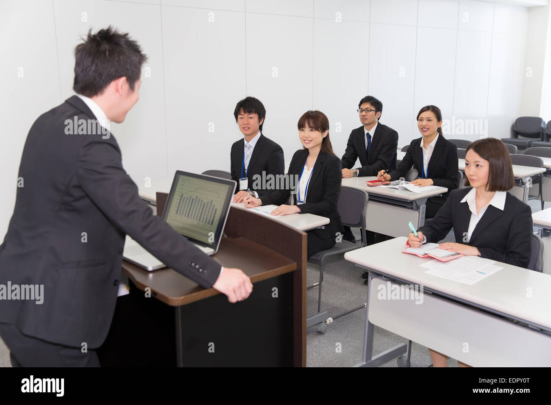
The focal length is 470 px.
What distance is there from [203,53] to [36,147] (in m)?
4.61

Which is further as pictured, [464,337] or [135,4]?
[135,4]

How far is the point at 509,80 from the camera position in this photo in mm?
9609

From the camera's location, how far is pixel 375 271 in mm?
2322

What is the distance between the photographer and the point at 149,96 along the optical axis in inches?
208

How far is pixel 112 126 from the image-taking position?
16.7ft

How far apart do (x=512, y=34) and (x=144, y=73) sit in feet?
25.5

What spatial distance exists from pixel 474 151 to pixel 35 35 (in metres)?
4.23

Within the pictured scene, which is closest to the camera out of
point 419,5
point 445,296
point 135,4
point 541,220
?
point 445,296

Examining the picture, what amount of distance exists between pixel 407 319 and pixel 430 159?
7.95 ft

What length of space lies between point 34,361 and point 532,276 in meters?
1.95

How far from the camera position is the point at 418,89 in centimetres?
801

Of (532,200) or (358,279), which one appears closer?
(358,279)

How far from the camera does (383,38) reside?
7320 millimetres

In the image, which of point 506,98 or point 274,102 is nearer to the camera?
point 274,102

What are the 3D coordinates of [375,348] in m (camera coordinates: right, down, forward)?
(0.62, 0.90, 2.87)

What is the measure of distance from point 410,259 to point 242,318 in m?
1.02

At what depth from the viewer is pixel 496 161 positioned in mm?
2318

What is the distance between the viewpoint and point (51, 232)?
4.19 feet

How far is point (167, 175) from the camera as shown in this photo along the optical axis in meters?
5.58

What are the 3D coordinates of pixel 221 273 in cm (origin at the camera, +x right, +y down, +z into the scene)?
(-16, 21, 137)

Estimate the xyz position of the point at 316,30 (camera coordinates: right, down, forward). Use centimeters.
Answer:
(58, -241, 654)

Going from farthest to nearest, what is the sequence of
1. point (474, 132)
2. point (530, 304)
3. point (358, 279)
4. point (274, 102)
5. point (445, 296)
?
1. point (474, 132)
2. point (274, 102)
3. point (358, 279)
4. point (445, 296)
5. point (530, 304)
